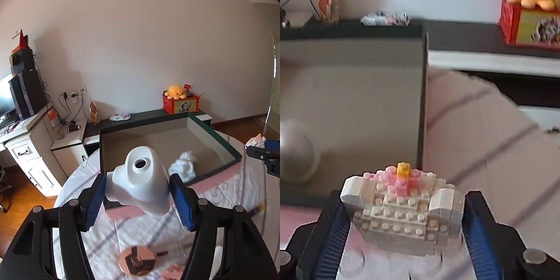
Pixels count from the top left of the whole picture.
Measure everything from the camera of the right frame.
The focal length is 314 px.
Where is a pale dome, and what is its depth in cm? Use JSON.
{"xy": [296, 152], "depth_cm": 22.1}
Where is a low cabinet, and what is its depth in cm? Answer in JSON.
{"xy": [517, 66], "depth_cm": 97.4}
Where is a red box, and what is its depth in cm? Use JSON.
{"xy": [547, 25], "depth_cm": 101.1}
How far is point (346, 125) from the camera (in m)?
0.294
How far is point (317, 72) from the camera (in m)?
0.368
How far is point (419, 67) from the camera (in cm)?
37.0
